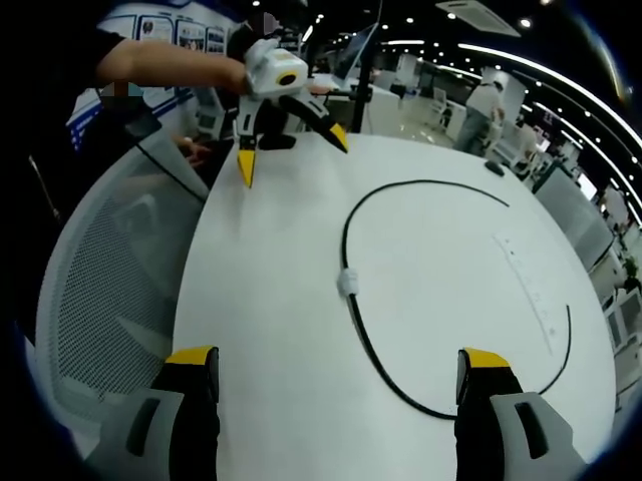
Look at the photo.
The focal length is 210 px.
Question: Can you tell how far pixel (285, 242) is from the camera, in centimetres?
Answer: Approximately 29.2 centimetres.

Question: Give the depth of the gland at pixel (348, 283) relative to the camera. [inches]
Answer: It's 9.7 inches away.

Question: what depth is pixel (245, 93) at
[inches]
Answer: Roughly 8.9 inches.

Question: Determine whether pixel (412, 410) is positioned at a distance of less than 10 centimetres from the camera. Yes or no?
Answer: no

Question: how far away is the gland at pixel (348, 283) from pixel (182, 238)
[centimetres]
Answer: About 25.3 centimetres, straight-line.

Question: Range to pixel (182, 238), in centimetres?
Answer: Maybe 26.7 centimetres.

